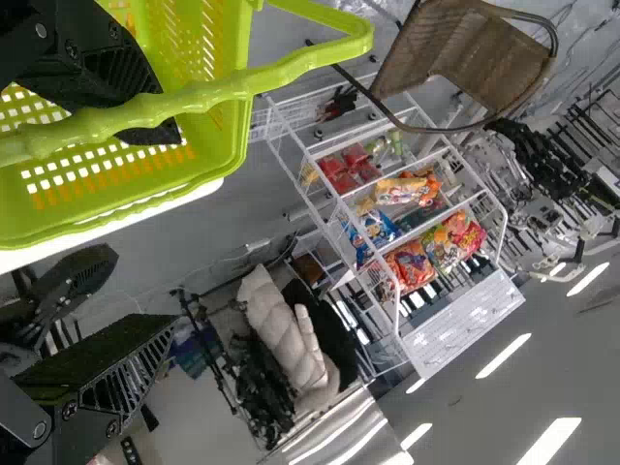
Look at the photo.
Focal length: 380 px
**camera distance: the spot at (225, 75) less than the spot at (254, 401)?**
yep

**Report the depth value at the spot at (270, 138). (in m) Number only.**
2.01

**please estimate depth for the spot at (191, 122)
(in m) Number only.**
0.44

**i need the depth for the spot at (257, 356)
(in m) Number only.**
3.19

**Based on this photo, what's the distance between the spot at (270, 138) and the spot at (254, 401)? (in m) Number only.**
2.15

